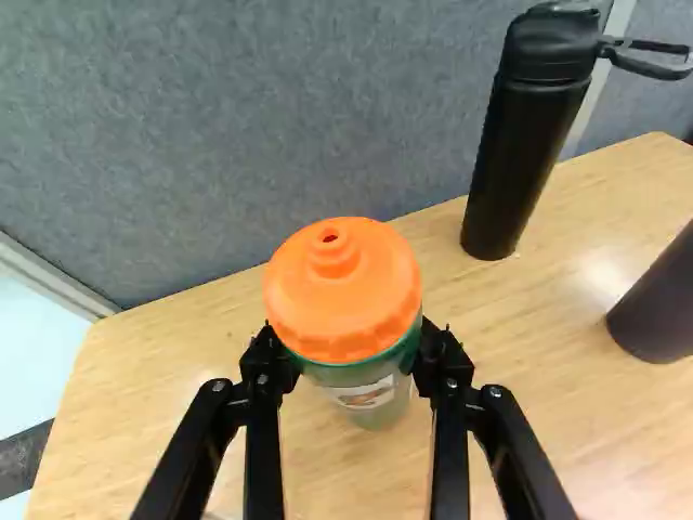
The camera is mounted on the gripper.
The tall black bottle stays put; if you carried the orange cap at (342, 281) there, would you move it right or left across the image? Format: JSON
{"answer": "right"}

From the camera's viewpoint, does the orange cap at (342, 281) sit closer or farther than the tall black bottle? Format: JSON
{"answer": "closer"}

Estimate the width of the orange cap at (342, 281): is it below 100 millimeters? Format: JSON
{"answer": true}

To get the orange cap at (342, 281) onto the tall black bottle, is the required image direction down or up? Format: JSON
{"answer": "up"}

